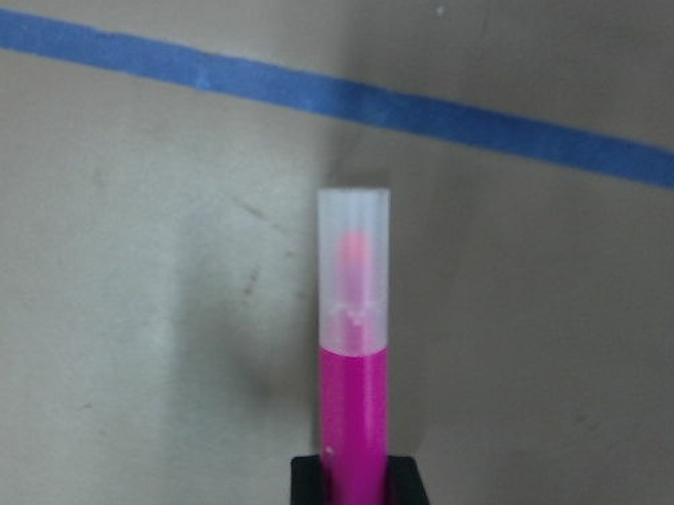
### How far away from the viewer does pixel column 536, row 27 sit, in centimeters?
The depth is 16.8 cm.

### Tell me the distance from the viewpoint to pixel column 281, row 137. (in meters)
Estimated at 0.169 m.

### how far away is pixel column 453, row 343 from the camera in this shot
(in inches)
Roughly 7.0 in.

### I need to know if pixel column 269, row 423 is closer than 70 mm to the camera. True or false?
false

